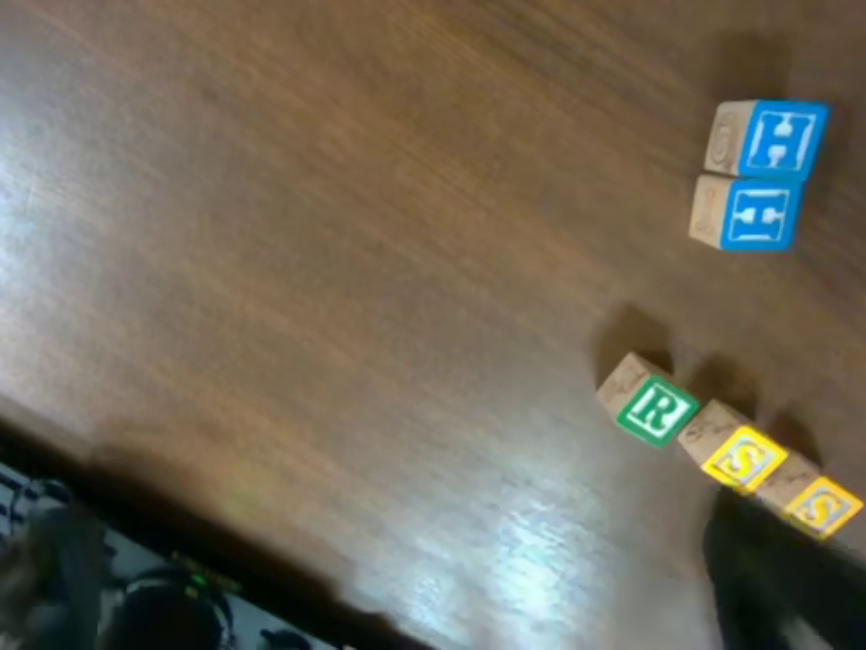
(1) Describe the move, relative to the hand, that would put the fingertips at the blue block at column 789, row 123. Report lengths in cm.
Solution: That's 16.7 centimetres right, 4.2 centimetres up and 18.3 centimetres forward.
